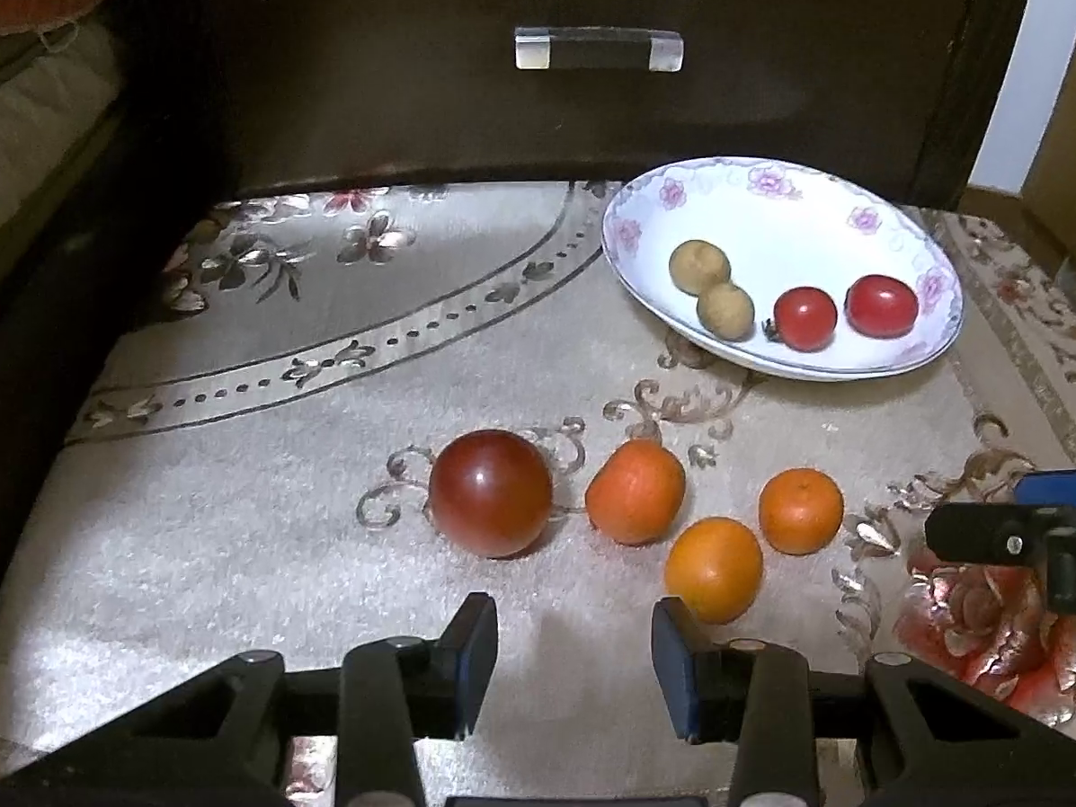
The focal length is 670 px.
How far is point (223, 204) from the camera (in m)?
0.357
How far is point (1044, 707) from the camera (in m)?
0.184
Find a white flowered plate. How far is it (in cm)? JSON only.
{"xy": [786, 227], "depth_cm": 34.5}
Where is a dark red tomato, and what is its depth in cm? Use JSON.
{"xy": [491, 486], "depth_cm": 20.3}
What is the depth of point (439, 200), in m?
0.356
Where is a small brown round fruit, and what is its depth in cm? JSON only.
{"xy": [696, 263], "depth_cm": 29.2}
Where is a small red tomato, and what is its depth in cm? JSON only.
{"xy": [881, 308], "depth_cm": 27.8}
